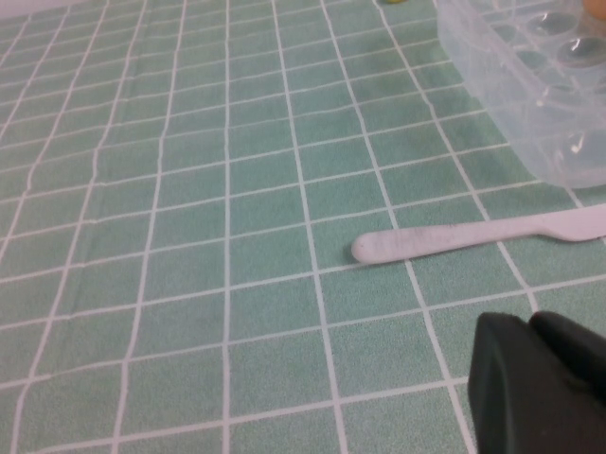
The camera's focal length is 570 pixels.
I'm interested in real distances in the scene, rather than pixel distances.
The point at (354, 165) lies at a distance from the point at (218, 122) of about 5 inches.
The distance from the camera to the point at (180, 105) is 20 inches.
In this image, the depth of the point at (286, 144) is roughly 17 inches.
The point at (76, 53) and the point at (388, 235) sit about 19 inches from each other.
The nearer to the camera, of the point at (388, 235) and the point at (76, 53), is the point at (388, 235).
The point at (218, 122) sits 18 inches from the camera.
